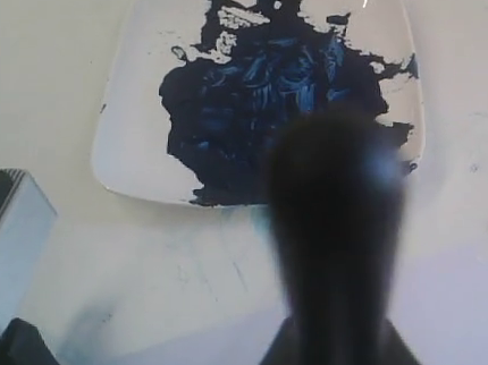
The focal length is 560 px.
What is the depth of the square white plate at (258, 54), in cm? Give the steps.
Real size ≈ 24.7 cm
Opposite edges: (105, 99), (419, 84)
Size in the image = sqrt((419 - 105)^2 + (99 - 84)^2) = 314 px
Distance from the camera = focal length * real size / size in the image = 560 * 24.7 / 314 = 44.1 cm
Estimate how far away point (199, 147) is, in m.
0.418
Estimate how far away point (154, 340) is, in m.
0.339
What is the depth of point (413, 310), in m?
0.346
